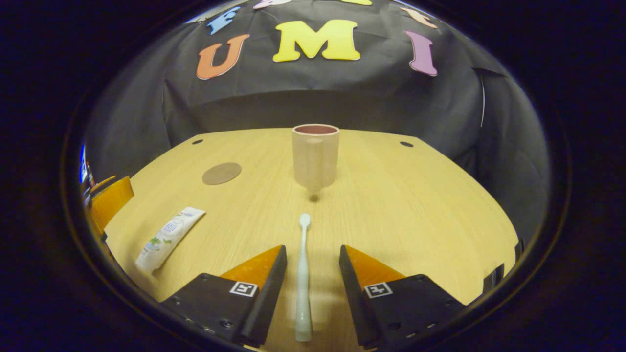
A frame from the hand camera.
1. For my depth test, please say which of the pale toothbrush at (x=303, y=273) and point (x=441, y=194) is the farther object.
That would be point (x=441, y=194).
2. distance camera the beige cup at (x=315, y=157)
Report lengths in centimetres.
The beige cup at (x=315, y=157) sits about 19.8 cm away.
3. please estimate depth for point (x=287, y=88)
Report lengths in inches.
Around 19.8 in.
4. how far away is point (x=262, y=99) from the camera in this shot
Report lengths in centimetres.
Approximately 52.7 cm.
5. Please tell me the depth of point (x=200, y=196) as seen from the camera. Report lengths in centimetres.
Maybe 23.8 cm.
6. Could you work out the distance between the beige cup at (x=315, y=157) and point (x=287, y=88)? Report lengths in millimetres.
Just about 491 mm.
